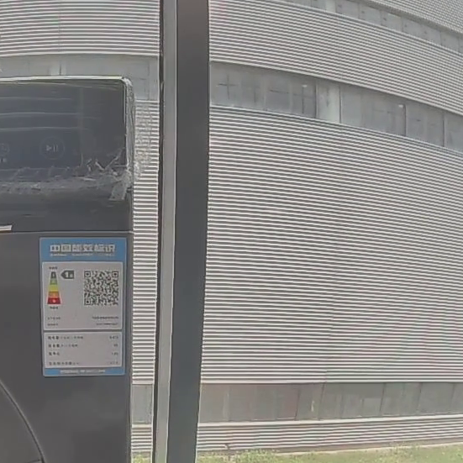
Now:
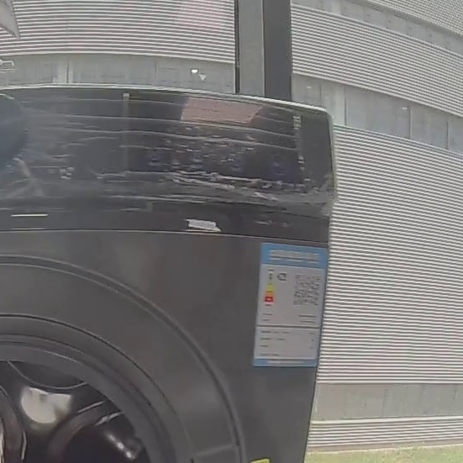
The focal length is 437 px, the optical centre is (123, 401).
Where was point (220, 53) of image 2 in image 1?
[141, 43]
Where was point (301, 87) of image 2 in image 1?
[230, 73]
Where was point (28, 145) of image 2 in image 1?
out of view
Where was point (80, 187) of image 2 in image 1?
out of view
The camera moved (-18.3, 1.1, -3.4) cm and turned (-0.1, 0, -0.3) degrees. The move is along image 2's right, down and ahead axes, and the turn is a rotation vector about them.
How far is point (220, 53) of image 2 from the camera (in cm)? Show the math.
Same point in image 1: (141, 43)
Lens distortion: too large to triangulate
Depth by eye ≈ 84.5 cm
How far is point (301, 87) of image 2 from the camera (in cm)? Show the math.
Same point in image 1: (230, 73)
Lens distortion: too large to triangulate
Depth by eye ≈ 87.1 cm
